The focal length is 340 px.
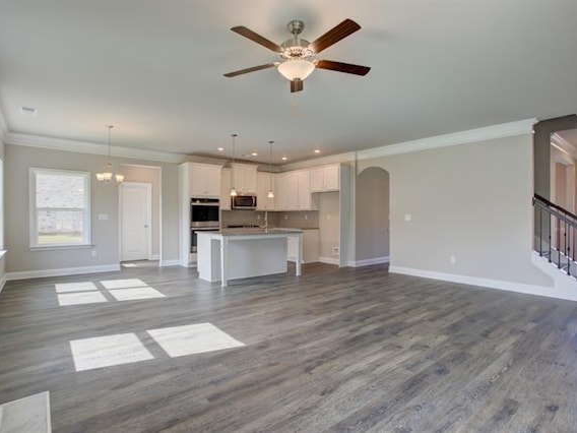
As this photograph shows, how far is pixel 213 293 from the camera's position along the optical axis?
512 centimetres

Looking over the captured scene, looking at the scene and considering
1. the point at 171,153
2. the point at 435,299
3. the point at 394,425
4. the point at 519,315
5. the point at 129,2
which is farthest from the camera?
the point at 171,153

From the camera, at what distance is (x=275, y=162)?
9.16m

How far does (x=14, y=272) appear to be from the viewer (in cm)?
611

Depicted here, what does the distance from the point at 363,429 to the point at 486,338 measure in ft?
6.66

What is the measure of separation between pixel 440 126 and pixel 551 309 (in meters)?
3.04

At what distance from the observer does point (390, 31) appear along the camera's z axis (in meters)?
2.67

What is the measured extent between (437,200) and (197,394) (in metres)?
5.44

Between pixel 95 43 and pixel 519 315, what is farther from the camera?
pixel 519 315

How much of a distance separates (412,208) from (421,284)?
1.59 meters

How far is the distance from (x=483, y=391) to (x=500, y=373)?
1.26 ft

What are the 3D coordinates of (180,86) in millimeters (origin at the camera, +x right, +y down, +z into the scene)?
(-1233, -1478, 3840)

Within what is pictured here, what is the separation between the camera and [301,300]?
4.72 meters

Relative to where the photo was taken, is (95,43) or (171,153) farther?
(171,153)

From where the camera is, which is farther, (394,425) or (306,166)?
(306,166)

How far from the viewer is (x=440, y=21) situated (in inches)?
100

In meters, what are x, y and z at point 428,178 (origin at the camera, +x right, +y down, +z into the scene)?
(2.67, -0.73, 6.41)

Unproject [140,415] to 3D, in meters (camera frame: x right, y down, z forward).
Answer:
(-0.90, 1.21, 2.04)

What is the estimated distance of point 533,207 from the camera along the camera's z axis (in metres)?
5.14

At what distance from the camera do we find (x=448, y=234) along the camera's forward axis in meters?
6.09

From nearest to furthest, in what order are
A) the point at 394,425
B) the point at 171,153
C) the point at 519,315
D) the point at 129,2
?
the point at 394,425
the point at 129,2
the point at 519,315
the point at 171,153

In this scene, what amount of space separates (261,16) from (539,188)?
5.23 meters

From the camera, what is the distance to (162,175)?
25.3ft
